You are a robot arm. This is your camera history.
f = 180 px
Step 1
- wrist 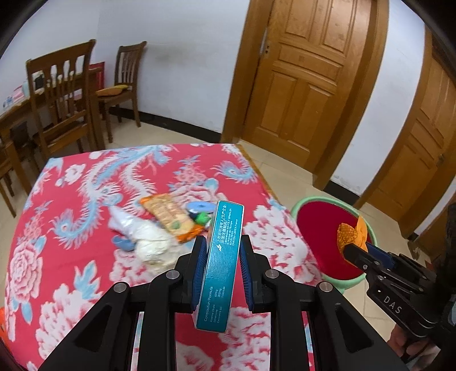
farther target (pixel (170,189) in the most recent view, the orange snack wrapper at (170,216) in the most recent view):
pixel (170,189) in the most recent view
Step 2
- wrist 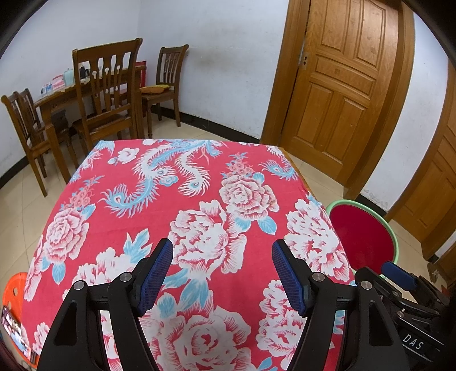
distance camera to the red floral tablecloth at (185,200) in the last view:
0.30m
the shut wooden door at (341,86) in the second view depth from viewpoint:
0.97m
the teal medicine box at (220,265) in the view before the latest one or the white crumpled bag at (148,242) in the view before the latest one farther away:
the white crumpled bag
